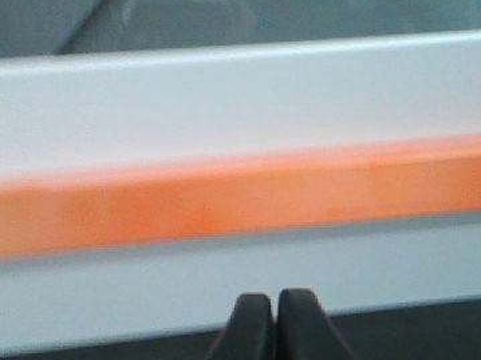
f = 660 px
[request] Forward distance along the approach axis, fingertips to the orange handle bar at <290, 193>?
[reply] 10 cm
